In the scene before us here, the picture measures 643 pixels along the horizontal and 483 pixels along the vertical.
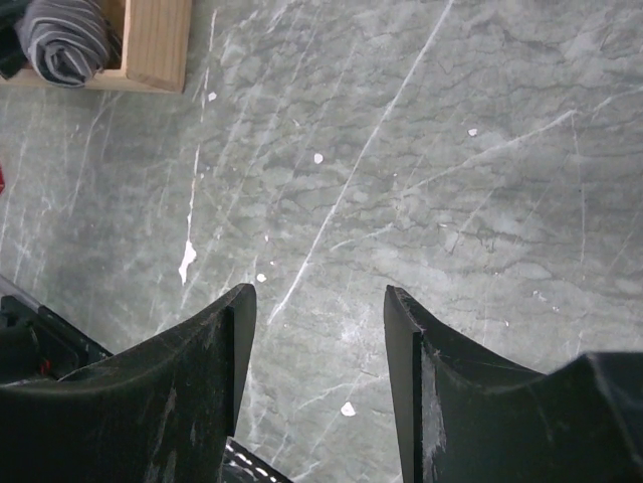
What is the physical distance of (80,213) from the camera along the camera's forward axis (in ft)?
1.50

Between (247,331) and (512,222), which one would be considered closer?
(247,331)

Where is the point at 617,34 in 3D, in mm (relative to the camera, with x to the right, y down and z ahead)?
(128, -89, 181)

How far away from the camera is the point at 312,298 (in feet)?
0.94

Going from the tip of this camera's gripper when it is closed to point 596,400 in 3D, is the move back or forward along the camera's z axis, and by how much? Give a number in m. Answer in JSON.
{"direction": "back", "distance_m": 0.116}

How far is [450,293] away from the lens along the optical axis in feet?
0.76

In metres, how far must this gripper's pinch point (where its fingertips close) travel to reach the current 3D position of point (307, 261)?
0.14

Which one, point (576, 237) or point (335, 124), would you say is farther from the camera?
point (335, 124)

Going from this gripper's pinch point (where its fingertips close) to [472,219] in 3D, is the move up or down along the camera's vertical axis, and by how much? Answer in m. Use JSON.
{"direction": "up", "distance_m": 0.029}

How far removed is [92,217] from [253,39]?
0.26 meters

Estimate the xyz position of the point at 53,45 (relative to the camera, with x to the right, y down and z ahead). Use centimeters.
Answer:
(-18.7, -13.7, 30.9)

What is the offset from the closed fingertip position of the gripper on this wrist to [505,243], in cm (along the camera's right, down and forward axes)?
(9.2, -1.7, 6.4)

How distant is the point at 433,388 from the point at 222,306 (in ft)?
0.22

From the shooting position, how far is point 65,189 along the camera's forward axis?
474mm

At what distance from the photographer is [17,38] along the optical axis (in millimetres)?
324

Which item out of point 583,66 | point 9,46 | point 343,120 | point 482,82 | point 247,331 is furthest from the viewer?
point 9,46

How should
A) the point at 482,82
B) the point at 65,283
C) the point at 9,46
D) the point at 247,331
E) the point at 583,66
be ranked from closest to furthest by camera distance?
the point at 247,331
the point at 583,66
the point at 482,82
the point at 9,46
the point at 65,283

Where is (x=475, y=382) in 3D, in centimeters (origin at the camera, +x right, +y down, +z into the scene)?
(2.2, 2.0, 6.1)

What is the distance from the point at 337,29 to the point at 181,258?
8.44 inches

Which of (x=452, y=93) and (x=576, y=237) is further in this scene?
(x=452, y=93)

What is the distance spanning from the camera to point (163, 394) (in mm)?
72

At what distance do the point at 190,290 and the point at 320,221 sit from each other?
14.4 cm

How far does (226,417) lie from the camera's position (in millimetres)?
112

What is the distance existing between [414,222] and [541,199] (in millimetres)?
66

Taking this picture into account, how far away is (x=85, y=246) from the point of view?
0.46 m

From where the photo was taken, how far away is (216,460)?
104 mm

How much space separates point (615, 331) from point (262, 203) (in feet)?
0.72
